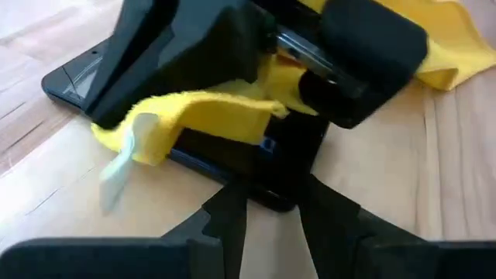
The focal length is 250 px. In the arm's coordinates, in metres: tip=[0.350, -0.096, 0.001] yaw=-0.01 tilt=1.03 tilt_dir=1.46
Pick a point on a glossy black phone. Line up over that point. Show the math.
Glossy black phone: pixel (256, 159)
Going straight down, the gripper lands at: (272, 188)
Gap right in the picture ≈ -0.007 m
Gap up in the picture ≈ 0.015 m
Picture right, in the arm's axes = (cos(yaw), sin(yaw)) = (cos(-0.01), sin(-0.01)) = (1.000, -0.010)
Picture up, in the arm's axes = (-sin(yaw), cos(yaw)) = (0.010, 1.000)
Move = gap right × picture right + gap up × picture up = -0.007 × (1.000, -0.010) + 0.015 × (0.010, 1.000) = (-0.007, 0.015) m
Target = tip + move = (0.350, -0.096) + (-0.007, 0.015) = (0.343, -0.081) m
Distance to move = √((-0.007)² + 0.015²) = 0.017 m
Lined up already (within 0.02 m)? 0.017 < 0.02, so yes
